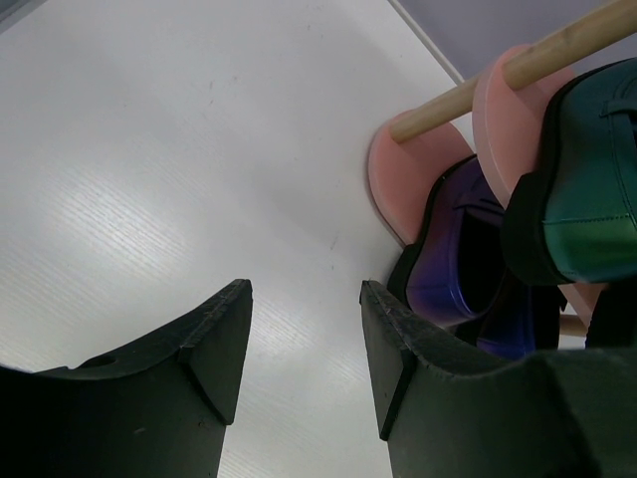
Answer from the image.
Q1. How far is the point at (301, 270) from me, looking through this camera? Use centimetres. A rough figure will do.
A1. Roughly 45 centimetres.

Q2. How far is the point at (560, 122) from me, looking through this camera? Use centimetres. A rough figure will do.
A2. Roughly 35 centimetres.

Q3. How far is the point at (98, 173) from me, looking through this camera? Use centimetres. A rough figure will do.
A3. Roughly 36 centimetres.

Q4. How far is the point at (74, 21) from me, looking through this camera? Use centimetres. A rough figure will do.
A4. Roughly 36 centimetres.

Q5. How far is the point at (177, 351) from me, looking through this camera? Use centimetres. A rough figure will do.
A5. Roughly 8 centimetres.

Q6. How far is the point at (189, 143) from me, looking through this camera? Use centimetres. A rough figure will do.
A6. Roughly 40 centimetres.

